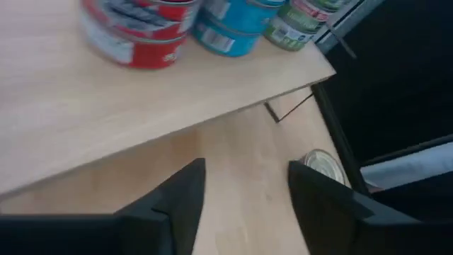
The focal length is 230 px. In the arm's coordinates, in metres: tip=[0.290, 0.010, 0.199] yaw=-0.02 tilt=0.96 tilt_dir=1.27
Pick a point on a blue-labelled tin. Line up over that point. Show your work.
Blue-labelled tin: pixel (231, 43)
Spot straight below the gripper: (208, 200)
Gap right in the picture ≈ 0.010 m
Gap up in the picture ≈ 0.145 m
Picture right, in the arm's axes = (cos(yaw), sin(yaw)) = (cos(-0.02), sin(-0.02)) = (1.000, -0.020)
Picture up, in the arm's axes = (-sin(yaw), cos(yaw)) = (0.020, 1.000)
Move = gap right × picture right + gap up × picture up = 0.010 × (1.000, -0.020) + 0.145 × (0.020, 1.000) = (0.013, 0.145) m
New position = tip + move = (0.290, 0.010) + (0.013, 0.145) = (0.303, 0.155) m
Distance to move = √(0.013² + 0.145²) = 0.146 m
Lined up to begin with (within 0.02 m)? 0.146 ≥ 0.02, so no
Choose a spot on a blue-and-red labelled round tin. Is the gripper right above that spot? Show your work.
Blue-and-red labelled round tin: pixel (137, 52)
Spot straight below the gripper: (208, 200)
Gap right in the picture ≈ -0.068 m
Gap up in the picture ≈ 0.095 m
Picture right, in the arm's axes = (cos(yaw), sin(yaw)) = (cos(-0.02), sin(-0.02)) = (1.000, -0.020)
Picture up, in the arm's axes = (-sin(yaw), cos(yaw)) = (0.020, 1.000)
Move = gap right × picture right + gap up × picture up = -0.068 × (1.000, -0.020) + 0.095 × (0.020, 1.000) = (-0.066, 0.096) m
New position = tip + move = (0.290, 0.010) + (-0.066, 0.096) = (0.224, 0.106) m
Distance to move = √((-0.066)² + 0.096²) = 0.116 m
Lined up (within 0.02 m)? 0.116 ≥ 0.02, so no
